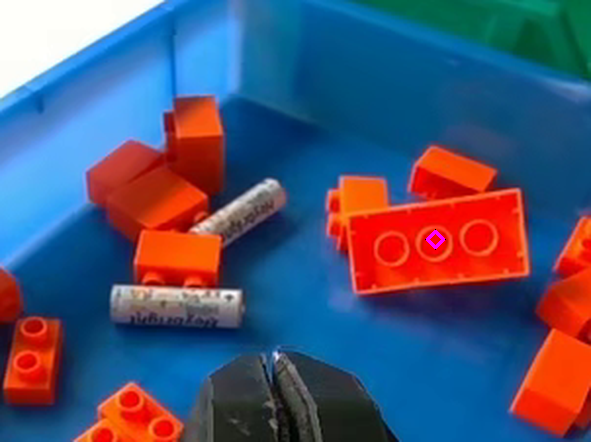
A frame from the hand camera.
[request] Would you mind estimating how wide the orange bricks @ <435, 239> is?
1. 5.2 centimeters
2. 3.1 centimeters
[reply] 2
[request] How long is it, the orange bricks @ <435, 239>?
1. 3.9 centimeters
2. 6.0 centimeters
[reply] 2
